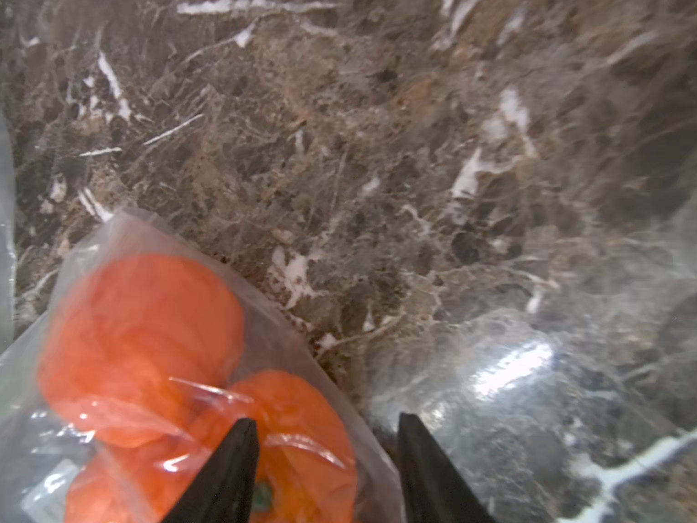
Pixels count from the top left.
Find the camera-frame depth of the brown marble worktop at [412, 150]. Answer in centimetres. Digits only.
13.7

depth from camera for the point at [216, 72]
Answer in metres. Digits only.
0.149

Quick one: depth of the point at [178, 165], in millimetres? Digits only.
159

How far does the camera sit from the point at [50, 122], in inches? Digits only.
6.8

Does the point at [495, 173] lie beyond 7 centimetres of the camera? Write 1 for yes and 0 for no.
1

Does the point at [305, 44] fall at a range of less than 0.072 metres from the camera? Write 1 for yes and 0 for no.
0

